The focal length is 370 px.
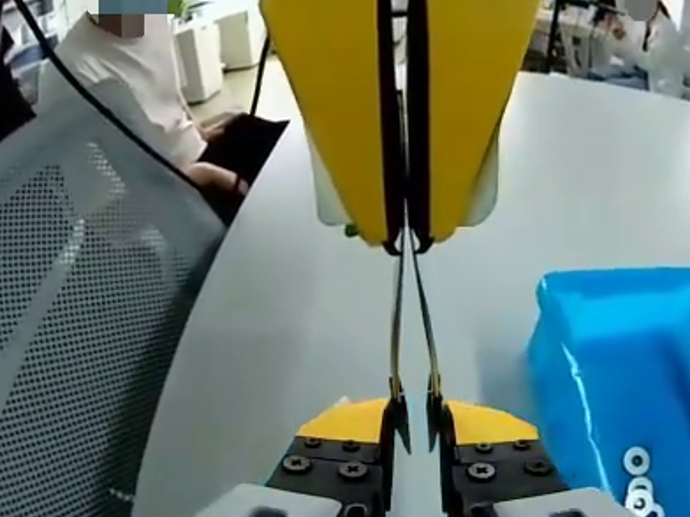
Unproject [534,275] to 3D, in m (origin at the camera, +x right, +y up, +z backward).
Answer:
(0.125, -0.013, -0.225)

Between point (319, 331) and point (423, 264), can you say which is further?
point (423, 264)

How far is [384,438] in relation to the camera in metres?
0.085

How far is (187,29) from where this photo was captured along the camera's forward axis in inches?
98.08

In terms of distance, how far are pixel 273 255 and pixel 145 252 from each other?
0.314ft

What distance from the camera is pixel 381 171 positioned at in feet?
0.170

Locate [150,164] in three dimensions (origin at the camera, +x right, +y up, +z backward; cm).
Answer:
(-14.6, 6.4, -24.2)

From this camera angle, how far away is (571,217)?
0.264m

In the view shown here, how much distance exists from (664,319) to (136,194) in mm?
356

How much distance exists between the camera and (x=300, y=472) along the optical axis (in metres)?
0.071

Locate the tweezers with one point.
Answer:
(396, 317)

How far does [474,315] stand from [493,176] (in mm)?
174

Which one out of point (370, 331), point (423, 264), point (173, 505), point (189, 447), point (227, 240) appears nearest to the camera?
point (173, 505)

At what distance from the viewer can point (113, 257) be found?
0.701ft

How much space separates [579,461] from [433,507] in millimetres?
65

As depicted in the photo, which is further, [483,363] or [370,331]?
[370,331]

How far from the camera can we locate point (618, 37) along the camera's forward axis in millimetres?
1386

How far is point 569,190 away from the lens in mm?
293
